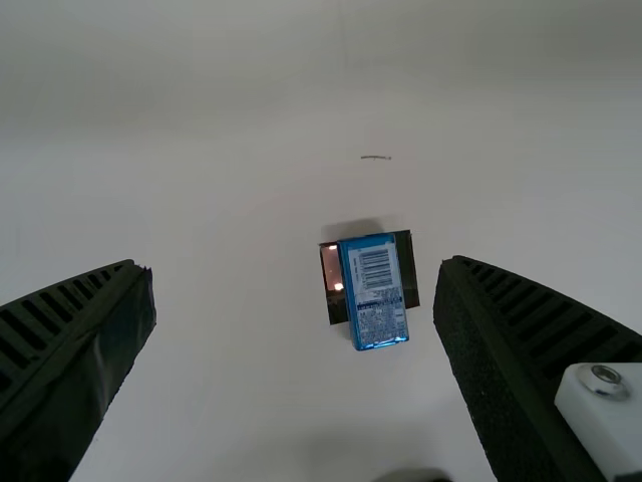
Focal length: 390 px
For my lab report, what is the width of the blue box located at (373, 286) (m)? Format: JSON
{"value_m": 0.040}
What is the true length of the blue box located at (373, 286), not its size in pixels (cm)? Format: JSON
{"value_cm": 7.7}
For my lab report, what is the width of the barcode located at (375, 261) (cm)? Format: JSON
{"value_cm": 1.9}
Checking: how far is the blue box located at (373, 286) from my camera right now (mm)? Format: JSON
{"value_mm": 268}
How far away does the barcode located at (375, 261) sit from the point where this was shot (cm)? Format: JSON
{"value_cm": 26.8}
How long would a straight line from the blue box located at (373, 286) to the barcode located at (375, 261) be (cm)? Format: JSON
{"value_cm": 1.7}
